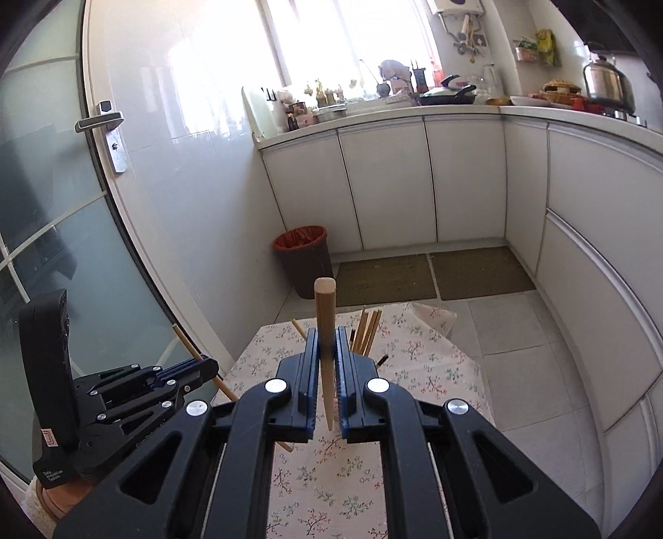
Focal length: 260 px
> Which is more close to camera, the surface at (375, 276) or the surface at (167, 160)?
The surface at (167, 160).
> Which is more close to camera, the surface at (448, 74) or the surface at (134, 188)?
The surface at (134, 188).
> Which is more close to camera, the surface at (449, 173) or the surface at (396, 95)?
The surface at (449, 173).
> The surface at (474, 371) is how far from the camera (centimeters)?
47.3 cm.
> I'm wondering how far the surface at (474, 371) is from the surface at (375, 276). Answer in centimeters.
85.0 cm.
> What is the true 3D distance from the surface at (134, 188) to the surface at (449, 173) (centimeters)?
121.2 cm.
